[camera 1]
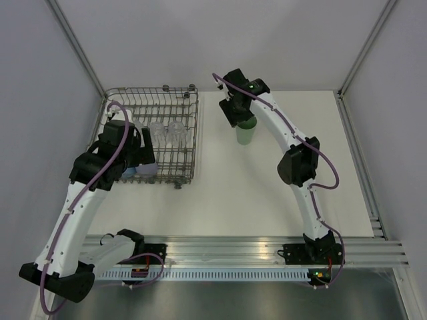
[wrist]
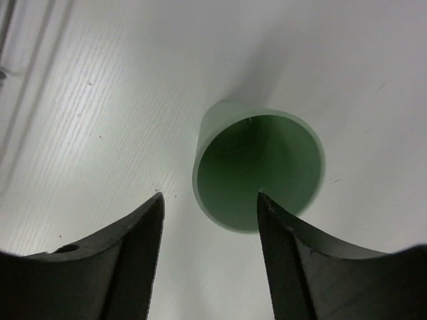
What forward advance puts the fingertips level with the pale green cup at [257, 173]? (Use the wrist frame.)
Something like 65 mm.

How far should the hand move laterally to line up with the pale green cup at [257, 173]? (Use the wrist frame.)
It comes to 44 mm to the right.

